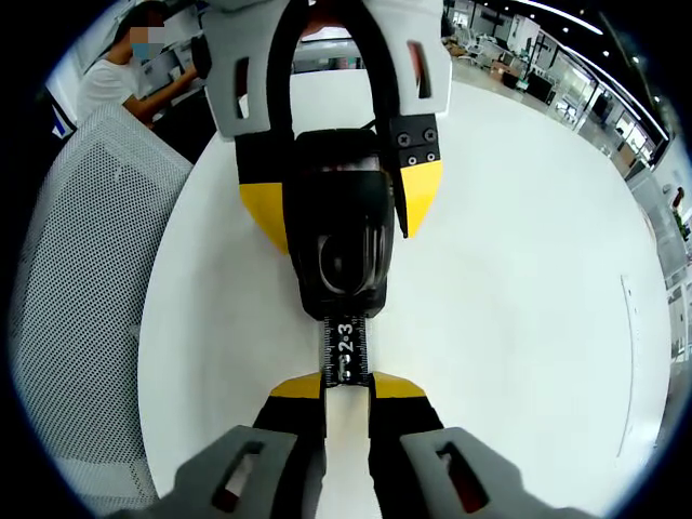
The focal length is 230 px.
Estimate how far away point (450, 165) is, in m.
0.198
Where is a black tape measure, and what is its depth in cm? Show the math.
Location: (344, 367)
Endpoints: (324, 352), (366, 350)
Size in the image = √((366 − 324)² + (352 − 350)²) = 42 px
Actual size ≈ 2.2 cm
Distance from the camera = focal length × actual size / size in the image = 230 × 2.2 / 42 = 12.0 cm
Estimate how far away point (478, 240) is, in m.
0.163
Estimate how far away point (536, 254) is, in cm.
15.8
